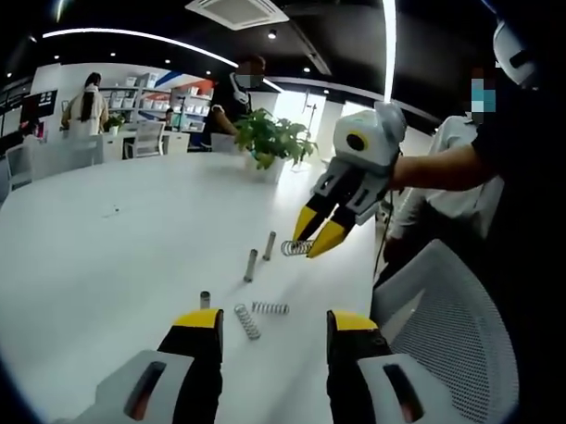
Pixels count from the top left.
**Let me know the depth of the spot at (294, 52). Answer in a sentence.**
From the lens, the spot at (294, 52) is about 3.2 m away.

**How far does the camera sit from the spot at (354, 100)? Answer in a sentence.**
Relative to the camera, the spot at (354, 100) sits at a depth of 4.5 m.

**How far off is the spot at (122, 142) from the spot at (159, 151)? Answer in a sentence.**
The real-world distance between the spot at (159, 151) and the spot at (122, 142) is approximately 0.7 m.

**At what distance from the camera does the spot at (122, 142) appear? Answer in a sentence.**
From the lens, the spot at (122, 142) is about 1.9 m away.

**Which is the more faraway one, the spot at (159, 151) or the spot at (149, 196)? Answer in a sentence.**
Between the spot at (159, 151) and the spot at (149, 196), the greater distance from the camera belongs to the spot at (159, 151).

**Quick one: the spot at (231, 61) or the spot at (214, 295), which is farther out from the camera? Answer in a sentence.**
Between the spot at (214, 295) and the spot at (231, 61), the one lying at greater depth is the spot at (231, 61).

**What's the length of the vector from the spot at (354, 100) to the spot at (149, 196)? Answer in a sentence.**
The Euclidean distance from the spot at (354, 100) to the spot at (149, 196) measures 5.6 m.

